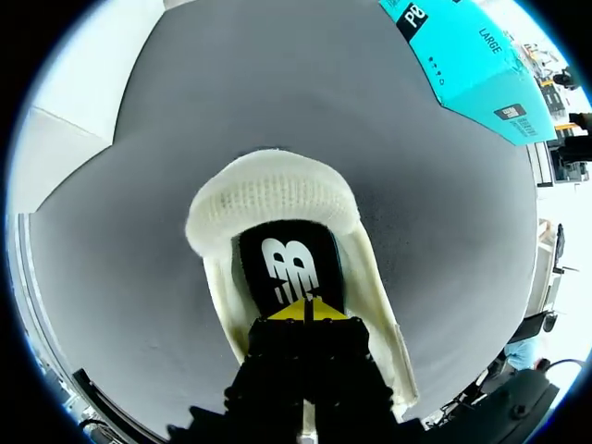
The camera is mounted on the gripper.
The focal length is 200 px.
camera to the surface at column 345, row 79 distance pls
15.4 cm
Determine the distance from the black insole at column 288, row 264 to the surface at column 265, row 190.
5.7 cm
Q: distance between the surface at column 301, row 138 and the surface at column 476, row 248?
27.8 cm
